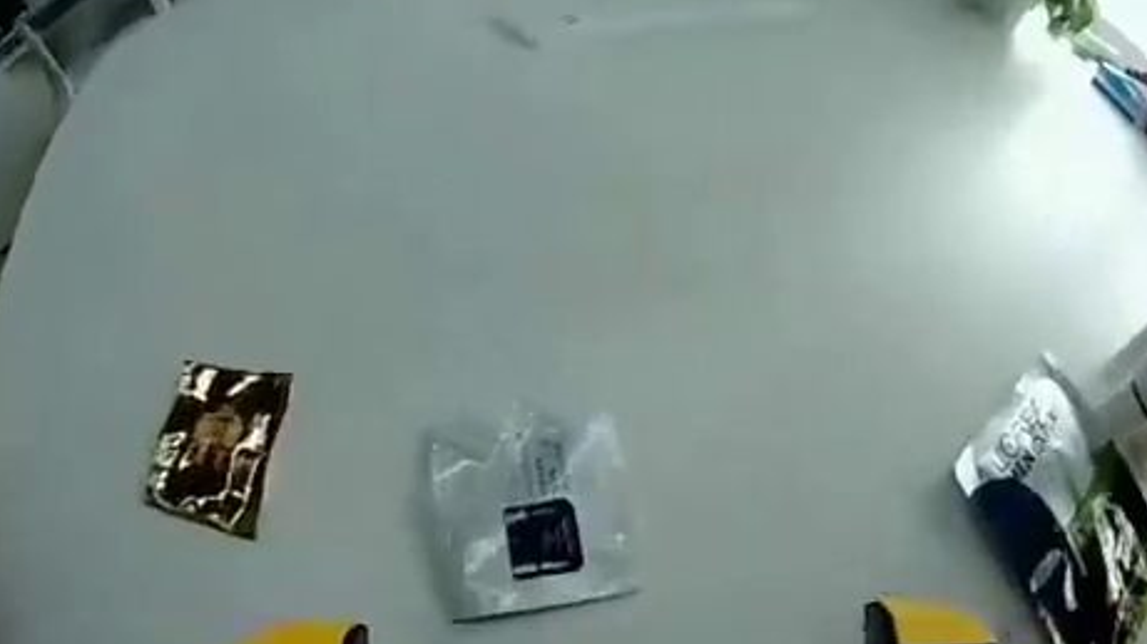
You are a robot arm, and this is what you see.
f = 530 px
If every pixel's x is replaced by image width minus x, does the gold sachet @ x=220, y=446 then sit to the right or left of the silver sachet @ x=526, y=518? right
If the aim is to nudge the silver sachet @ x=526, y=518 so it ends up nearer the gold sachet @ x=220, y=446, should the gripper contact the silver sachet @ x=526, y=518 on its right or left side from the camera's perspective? right
